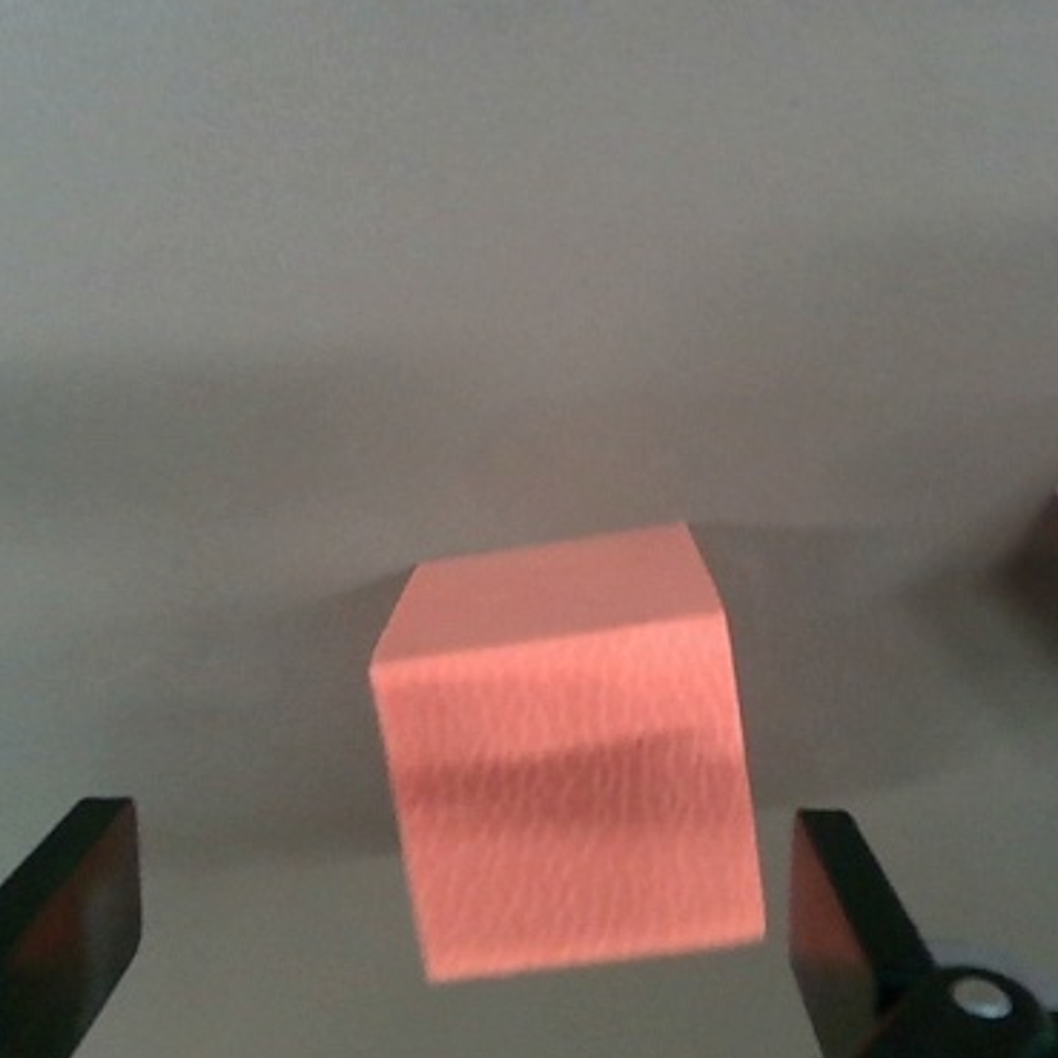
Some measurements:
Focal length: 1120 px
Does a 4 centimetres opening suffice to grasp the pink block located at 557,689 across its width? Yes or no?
no

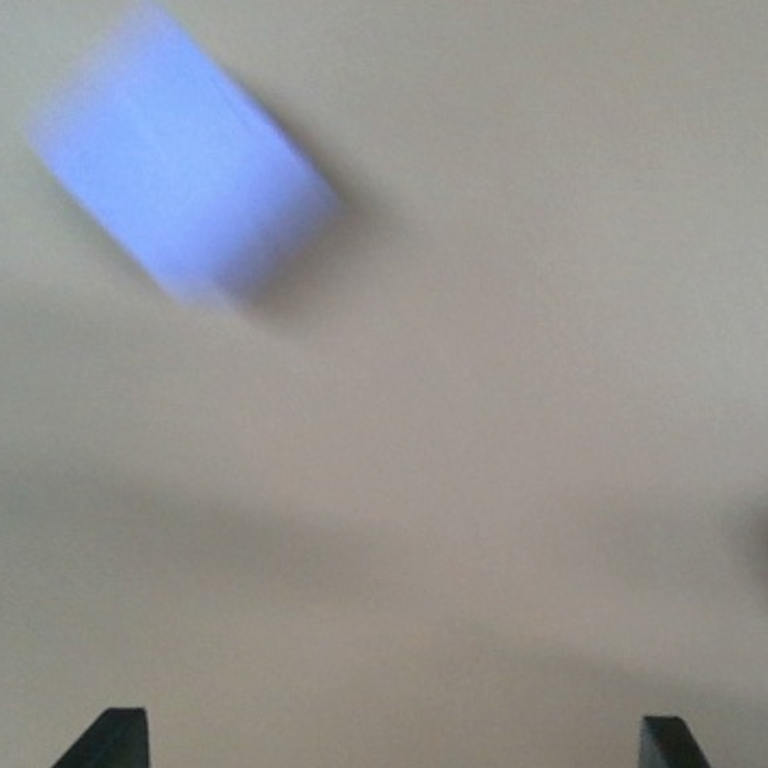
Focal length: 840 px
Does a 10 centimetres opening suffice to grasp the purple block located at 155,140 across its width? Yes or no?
yes

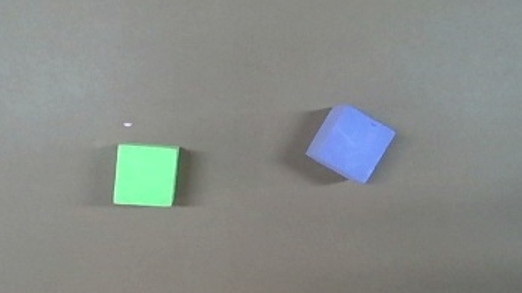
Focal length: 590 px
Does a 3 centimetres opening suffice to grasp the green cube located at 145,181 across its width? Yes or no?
no

